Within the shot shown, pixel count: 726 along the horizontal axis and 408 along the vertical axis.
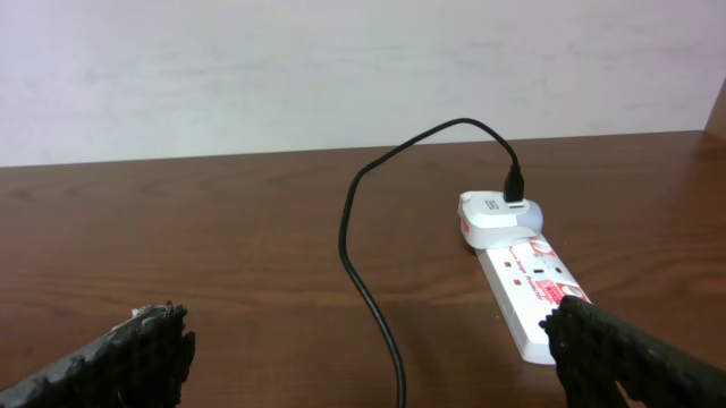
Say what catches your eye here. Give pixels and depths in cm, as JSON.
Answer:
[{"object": "socket", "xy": [528, 287], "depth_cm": 29.1}]

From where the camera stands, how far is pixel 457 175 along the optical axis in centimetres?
50.5

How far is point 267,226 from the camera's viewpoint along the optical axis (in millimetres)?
437

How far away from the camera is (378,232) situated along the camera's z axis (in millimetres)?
406

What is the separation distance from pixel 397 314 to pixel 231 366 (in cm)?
13.5

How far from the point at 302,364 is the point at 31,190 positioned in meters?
0.575

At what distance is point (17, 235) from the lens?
462mm

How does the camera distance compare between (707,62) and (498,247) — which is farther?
(707,62)

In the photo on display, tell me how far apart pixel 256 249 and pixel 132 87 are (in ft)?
1.242

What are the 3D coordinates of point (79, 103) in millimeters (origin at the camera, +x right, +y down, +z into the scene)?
(-448, -158, 584)

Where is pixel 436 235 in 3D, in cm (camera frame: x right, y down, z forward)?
(8.2, 3.5, 39.6)

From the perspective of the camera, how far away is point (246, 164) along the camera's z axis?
0.590 meters

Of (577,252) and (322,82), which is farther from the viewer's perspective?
(322,82)

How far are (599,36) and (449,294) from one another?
1.553ft

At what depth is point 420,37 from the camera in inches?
21.12

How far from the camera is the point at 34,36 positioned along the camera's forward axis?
0.533 metres

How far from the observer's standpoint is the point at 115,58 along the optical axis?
0.548m

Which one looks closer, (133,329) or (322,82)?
(133,329)
